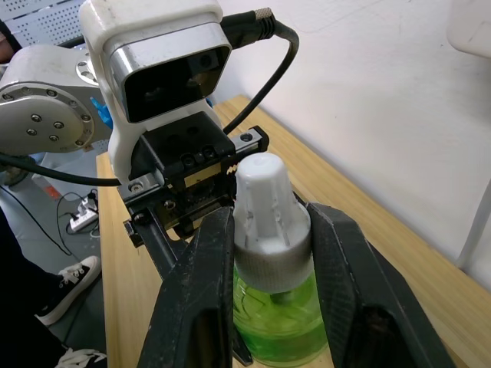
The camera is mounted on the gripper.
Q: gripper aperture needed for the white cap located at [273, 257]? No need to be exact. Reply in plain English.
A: Measured across, the white cap located at [273, 257] comes to 2 cm.
